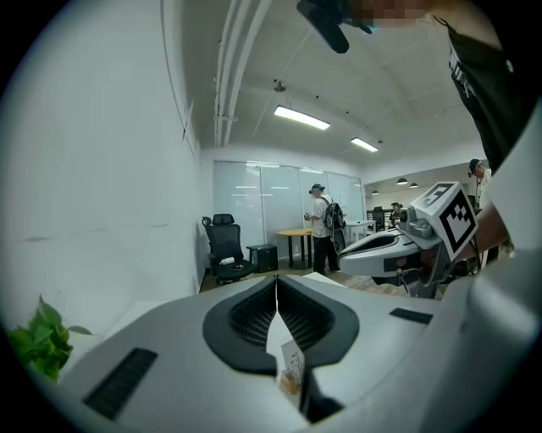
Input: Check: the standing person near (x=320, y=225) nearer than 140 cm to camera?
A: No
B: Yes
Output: A: No
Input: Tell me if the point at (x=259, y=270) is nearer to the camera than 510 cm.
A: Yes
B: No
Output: A: Yes
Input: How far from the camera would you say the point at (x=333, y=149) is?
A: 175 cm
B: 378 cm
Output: B: 378 cm
